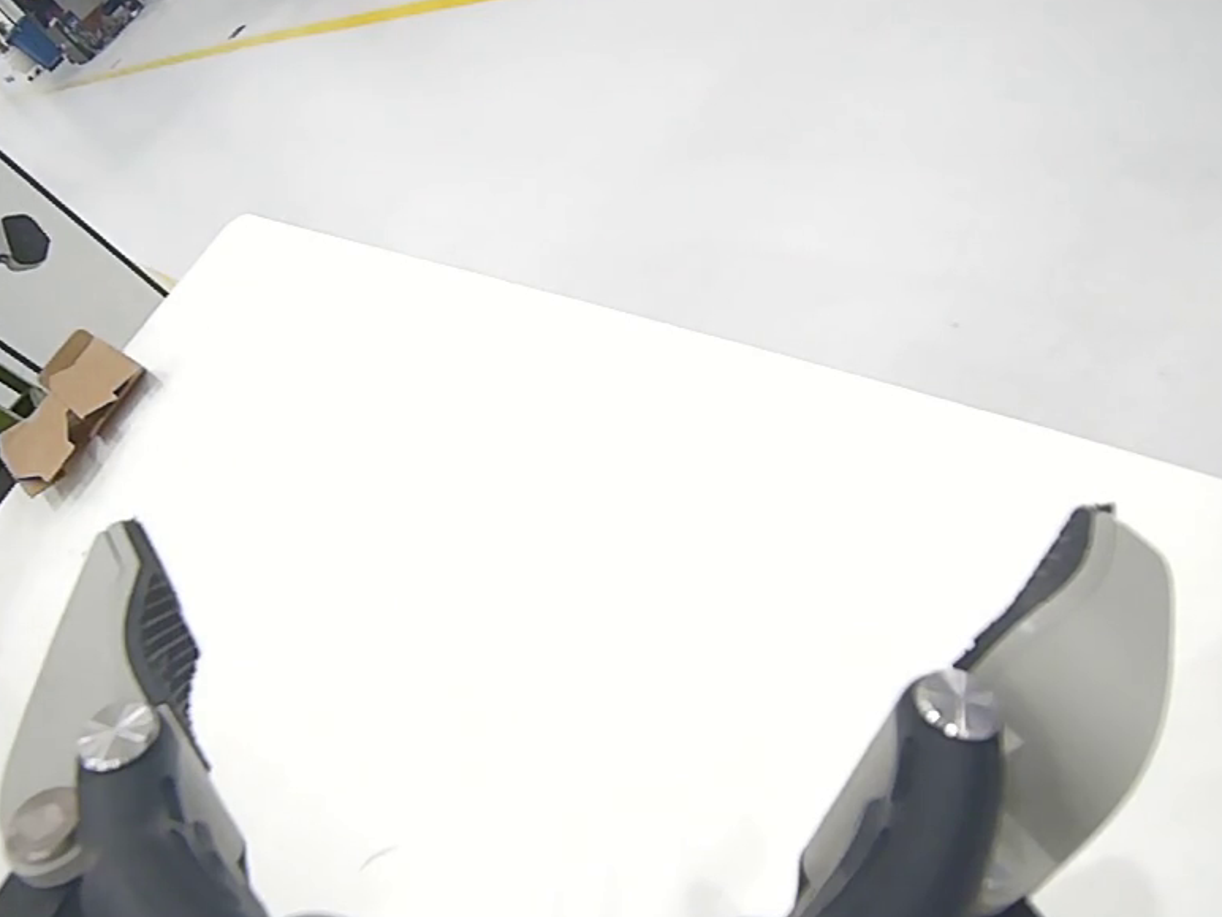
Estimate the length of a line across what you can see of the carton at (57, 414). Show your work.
True size ~ 14.7 cm
Edge pixels: (10, 472), (114, 347)
Size in the image = sqrt((114 - 10)**2 + (472 - 347)**2) = 163 px
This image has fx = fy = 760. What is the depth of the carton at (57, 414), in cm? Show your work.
Distance = focal length * true size / size in the image = 760 * 14.7 / 163 = 68.5 cm
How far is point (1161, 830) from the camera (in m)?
0.211
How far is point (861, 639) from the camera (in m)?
0.283
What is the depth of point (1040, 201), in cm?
108.1
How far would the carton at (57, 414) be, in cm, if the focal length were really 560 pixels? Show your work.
Distance = focal length * true size / size in the image = 560 * 14.7 / 163 = 50.5 cm
